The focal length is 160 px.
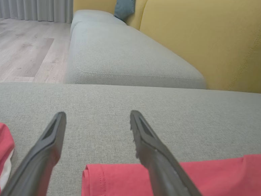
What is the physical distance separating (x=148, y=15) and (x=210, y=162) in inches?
55.26

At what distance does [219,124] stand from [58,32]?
2674 mm

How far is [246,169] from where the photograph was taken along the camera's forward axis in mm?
221

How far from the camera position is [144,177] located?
19.9cm

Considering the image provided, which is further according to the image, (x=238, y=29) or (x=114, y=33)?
(x=114, y=33)

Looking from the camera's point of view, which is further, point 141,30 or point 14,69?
point 141,30

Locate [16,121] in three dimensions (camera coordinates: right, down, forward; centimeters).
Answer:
(-18.8, 3.9, 24.1)

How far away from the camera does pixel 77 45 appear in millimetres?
788

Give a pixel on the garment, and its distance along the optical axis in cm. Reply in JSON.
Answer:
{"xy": [218, 181], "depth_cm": 20.5}

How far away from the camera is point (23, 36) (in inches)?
77.45

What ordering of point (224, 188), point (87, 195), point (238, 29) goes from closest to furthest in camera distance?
point (87, 195) < point (224, 188) < point (238, 29)

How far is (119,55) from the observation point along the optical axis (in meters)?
0.677

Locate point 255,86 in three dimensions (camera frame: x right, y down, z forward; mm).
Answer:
(467, -44, 706)

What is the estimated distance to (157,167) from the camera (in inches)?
2.84

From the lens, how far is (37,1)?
9.544 feet

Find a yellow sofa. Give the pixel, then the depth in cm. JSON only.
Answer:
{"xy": [218, 34], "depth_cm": 74.8}

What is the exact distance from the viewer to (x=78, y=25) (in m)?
1.237

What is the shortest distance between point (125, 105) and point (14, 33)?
97.34 inches

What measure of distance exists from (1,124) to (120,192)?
17.2cm
